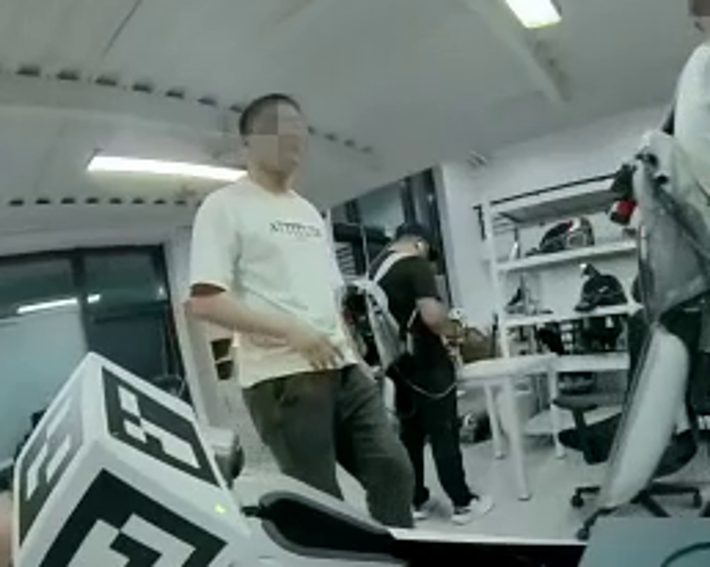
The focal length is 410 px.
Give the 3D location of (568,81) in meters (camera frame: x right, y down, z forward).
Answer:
(1.536, -1.740, 3.120)

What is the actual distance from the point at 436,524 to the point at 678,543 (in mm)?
2132

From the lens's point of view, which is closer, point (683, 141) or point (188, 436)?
point (188, 436)

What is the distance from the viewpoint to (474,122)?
150.61 inches

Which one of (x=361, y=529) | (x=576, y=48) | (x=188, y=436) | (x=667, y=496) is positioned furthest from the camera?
(x=576, y=48)

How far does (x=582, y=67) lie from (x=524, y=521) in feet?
10.72

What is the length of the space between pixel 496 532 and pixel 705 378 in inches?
51.23

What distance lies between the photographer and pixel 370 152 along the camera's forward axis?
14.814 feet

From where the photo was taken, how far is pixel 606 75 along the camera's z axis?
296.7 centimetres

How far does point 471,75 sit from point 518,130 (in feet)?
2.41

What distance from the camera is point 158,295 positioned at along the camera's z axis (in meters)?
5.10

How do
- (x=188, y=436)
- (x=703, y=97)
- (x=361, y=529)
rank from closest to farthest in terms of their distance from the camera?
(x=188, y=436) < (x=361, y=529) < (x=703, y=97)

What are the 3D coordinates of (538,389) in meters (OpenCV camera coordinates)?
(1.573, 0.883, 3.341)

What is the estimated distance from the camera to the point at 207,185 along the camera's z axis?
4704mm

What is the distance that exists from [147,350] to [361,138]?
3.19 meters

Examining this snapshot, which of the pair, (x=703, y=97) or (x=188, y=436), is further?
(x=703, y=97)

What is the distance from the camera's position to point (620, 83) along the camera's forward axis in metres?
2.94

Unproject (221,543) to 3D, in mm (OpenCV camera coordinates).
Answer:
(-54, 87, 137)

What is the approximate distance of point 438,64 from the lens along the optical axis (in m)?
3.04

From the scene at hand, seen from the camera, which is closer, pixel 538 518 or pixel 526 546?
pixel 526 546

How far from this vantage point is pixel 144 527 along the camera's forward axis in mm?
129

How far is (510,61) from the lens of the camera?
2.95 m

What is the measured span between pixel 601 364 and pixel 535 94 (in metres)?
2.36
